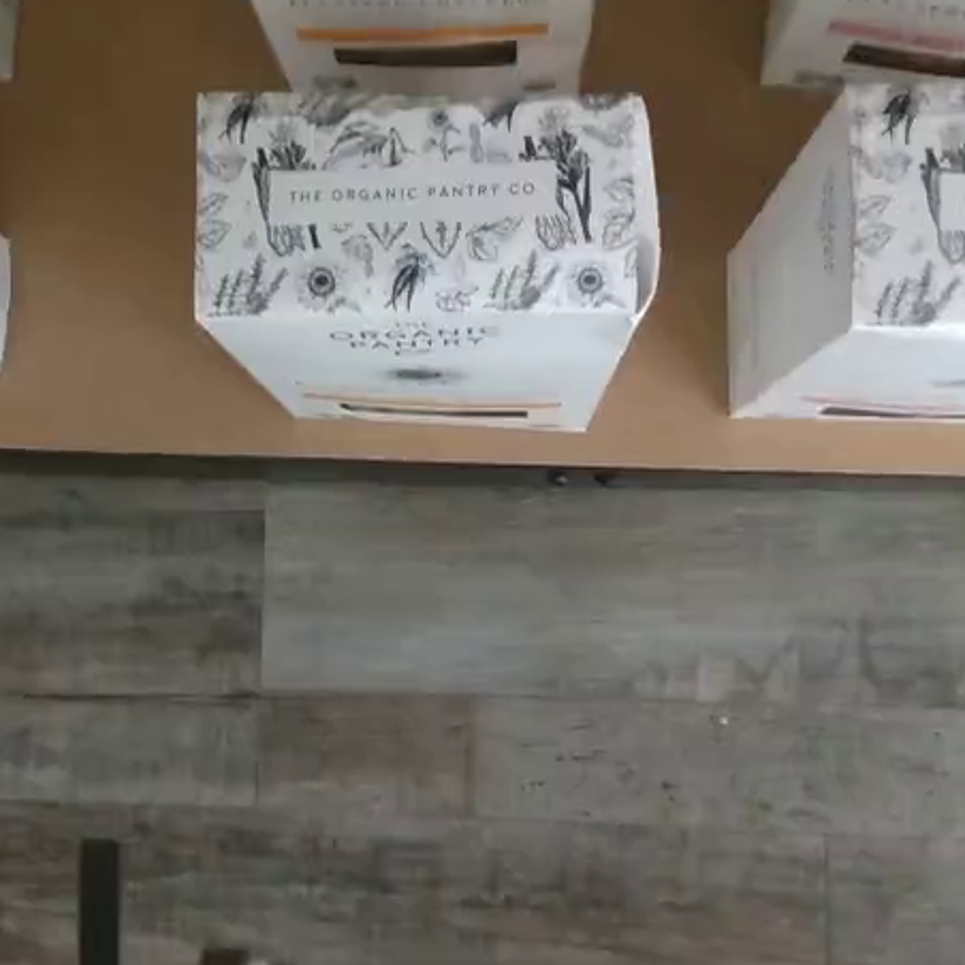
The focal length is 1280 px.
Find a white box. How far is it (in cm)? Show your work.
Position in the image: (415, 259)
Edge pixels: (198, 256), (657, 263)
Size in the image = √((657 - 198)² + (263 - 256)²) = 459 px
Physical size ≈ 12.2 cm
Distance = focal length · physical size / size in the image = 1280 · 12.2 / 459 = 34.0 cm
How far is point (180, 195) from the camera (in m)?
0.54
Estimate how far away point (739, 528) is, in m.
0.57
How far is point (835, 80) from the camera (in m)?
0.51
